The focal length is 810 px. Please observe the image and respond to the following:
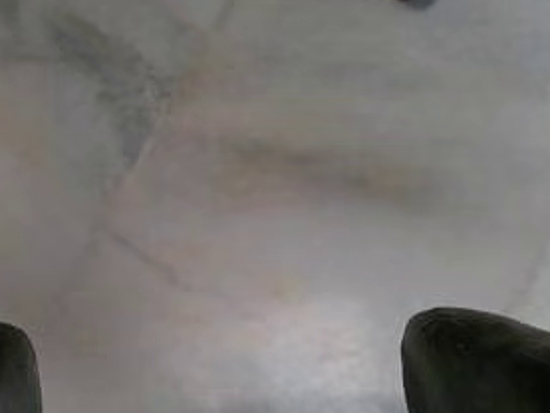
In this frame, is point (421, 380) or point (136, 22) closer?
point (421, 380)

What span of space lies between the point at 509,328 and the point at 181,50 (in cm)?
63.8

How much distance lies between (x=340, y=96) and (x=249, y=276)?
0.563 ft

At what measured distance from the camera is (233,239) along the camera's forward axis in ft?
2.21

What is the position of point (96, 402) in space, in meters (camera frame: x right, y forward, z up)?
(-0.148, 0.641, -0.163)

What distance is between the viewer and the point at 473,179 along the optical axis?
0.70 metres

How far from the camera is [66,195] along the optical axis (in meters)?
0.68

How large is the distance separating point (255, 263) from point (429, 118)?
0.19 metres

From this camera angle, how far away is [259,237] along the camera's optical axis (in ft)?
2.21

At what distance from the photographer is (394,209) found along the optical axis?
68.6 cm

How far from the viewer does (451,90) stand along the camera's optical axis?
710 millimetres

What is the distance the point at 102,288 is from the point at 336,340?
199 millimetres

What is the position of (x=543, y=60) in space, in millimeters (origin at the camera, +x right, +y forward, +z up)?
(217, 720, 118)

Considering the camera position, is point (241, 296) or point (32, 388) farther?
point (241, 296)

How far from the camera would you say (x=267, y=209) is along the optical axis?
68.1 cm

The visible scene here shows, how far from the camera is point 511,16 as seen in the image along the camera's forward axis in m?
0.73

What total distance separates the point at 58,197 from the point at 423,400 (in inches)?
24.03

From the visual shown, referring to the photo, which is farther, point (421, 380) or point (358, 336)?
point (358, 336)

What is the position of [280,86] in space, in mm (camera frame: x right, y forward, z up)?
(2, 702, 101)

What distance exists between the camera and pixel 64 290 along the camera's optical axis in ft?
2.16

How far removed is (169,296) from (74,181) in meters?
0.13
